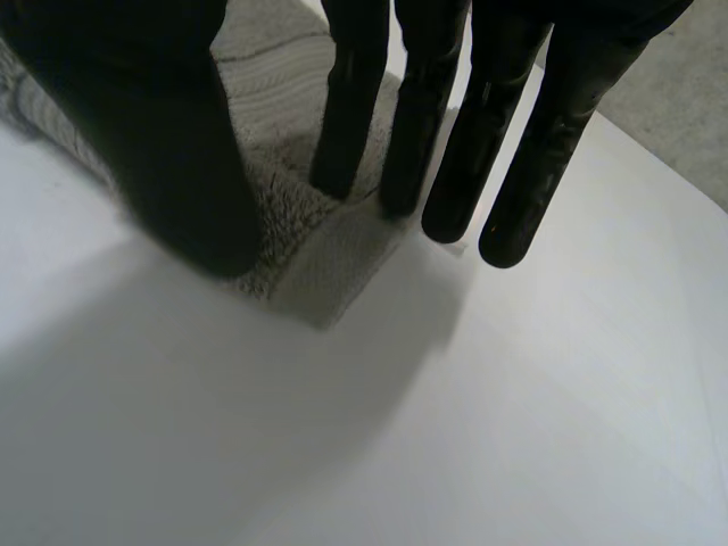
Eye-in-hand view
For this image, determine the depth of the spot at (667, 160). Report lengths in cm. 58.8
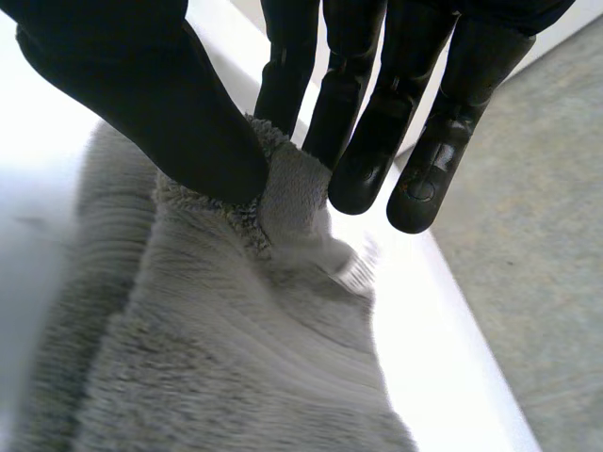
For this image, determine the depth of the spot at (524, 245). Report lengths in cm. 65.3
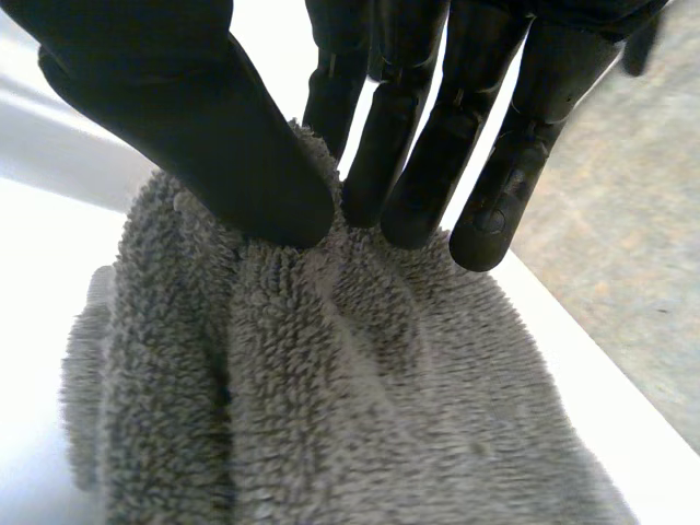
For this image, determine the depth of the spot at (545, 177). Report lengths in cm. 80.1
